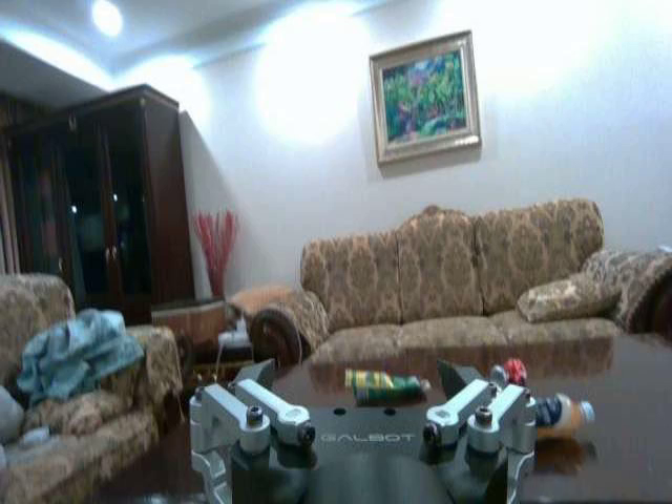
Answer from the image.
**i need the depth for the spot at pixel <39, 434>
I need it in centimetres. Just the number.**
126.0

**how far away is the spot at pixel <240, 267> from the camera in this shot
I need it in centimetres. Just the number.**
306.4

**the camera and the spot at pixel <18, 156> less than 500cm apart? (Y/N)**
Y

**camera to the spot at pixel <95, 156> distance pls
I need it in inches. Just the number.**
115.4

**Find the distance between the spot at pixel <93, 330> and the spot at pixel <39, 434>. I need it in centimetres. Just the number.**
34.4

